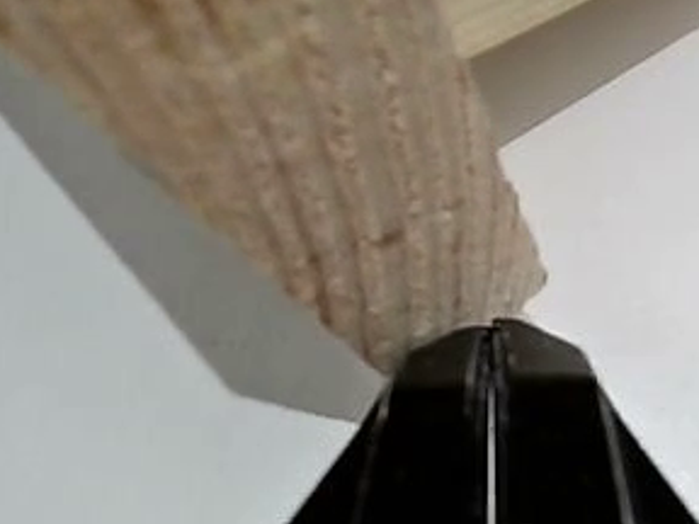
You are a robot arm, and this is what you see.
The distance from the camera to the surface at (326,73) is 2.6 inches.
The range from the camera to the surface at (37,258) is 6.1 inches.
Of the surface at (324,183) and the surface at (287,442), the shallower in depth is the surface at (324,183).
